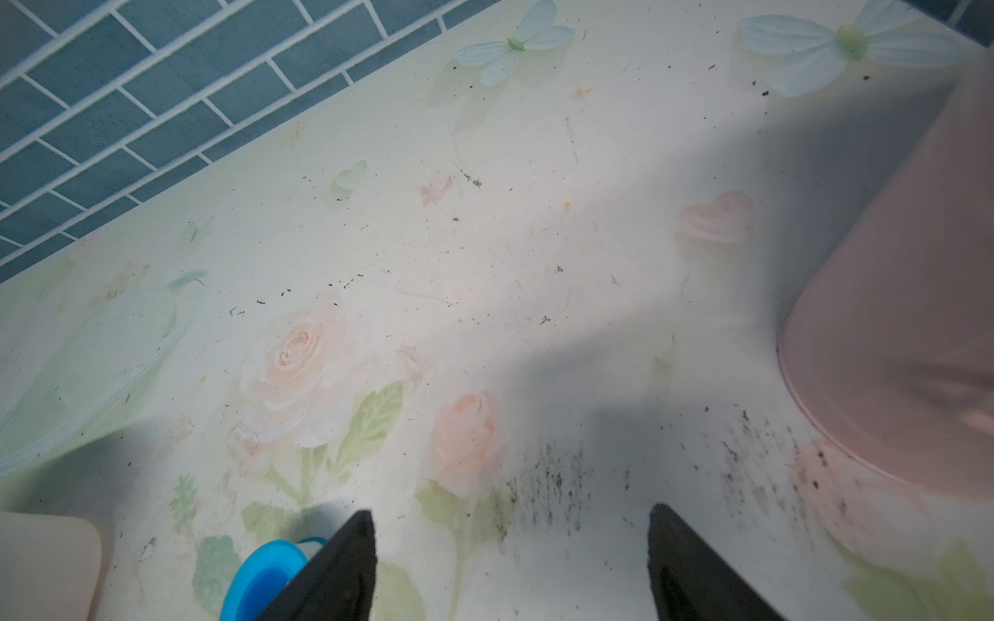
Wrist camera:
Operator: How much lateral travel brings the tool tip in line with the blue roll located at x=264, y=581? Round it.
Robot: 12 cm to the left
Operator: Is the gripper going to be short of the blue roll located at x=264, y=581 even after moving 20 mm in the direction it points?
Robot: yep
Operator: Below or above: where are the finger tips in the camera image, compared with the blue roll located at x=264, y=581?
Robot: above
